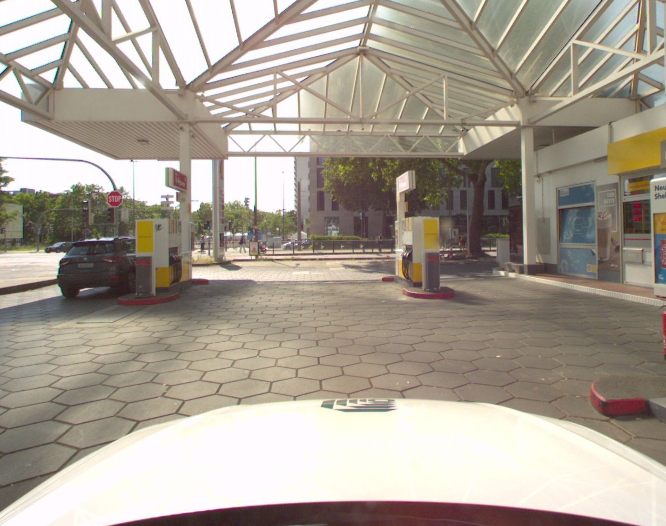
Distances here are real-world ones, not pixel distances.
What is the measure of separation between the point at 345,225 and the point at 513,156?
57.9 m

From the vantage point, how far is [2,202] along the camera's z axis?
2536 inches

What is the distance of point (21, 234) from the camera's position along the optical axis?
81.3m

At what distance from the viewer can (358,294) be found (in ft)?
36.6

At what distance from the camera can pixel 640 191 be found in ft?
38.1

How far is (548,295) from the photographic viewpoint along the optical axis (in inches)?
410

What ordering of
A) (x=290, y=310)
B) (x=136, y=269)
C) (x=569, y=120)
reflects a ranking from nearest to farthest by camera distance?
(x=290, y=310) < (x=136, y=269) < (x=569, y=120)

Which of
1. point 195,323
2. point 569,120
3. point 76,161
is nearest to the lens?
point 195,323

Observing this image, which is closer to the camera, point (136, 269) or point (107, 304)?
point (107, 304)

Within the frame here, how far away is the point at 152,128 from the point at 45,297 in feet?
19.1

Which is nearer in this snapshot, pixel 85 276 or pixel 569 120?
pixel 85 276

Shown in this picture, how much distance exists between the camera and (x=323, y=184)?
76982 millimetres

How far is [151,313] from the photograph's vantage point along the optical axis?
8833 millimetres

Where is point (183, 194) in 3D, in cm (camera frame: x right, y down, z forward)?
(-453, -209, 1379)

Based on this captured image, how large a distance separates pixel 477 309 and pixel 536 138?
10.4m

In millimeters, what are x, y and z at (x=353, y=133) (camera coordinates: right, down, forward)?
(930, -5630, 19346)

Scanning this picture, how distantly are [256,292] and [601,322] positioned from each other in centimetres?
788

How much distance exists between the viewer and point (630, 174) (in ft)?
35.8

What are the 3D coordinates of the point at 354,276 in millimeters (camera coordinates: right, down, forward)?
(805, 475, 16507)

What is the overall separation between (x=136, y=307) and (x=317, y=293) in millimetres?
4259

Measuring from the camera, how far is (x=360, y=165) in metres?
25.9

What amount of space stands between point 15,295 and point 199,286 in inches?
212

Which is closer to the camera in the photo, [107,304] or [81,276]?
[107,304]
